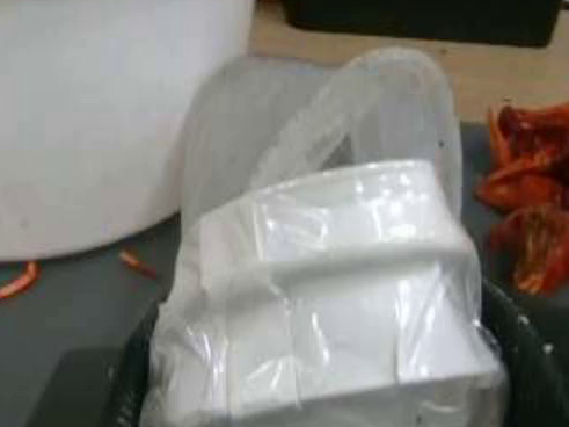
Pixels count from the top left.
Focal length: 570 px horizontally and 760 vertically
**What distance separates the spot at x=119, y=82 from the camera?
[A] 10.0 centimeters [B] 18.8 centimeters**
B

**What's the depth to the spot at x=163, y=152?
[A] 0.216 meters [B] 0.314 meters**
A

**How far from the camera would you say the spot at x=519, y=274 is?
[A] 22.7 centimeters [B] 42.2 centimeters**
A

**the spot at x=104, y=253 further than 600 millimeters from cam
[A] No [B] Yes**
A

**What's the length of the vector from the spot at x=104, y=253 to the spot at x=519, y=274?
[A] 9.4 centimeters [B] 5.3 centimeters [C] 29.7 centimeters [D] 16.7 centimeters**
D

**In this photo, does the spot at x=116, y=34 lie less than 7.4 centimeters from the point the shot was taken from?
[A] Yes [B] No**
B

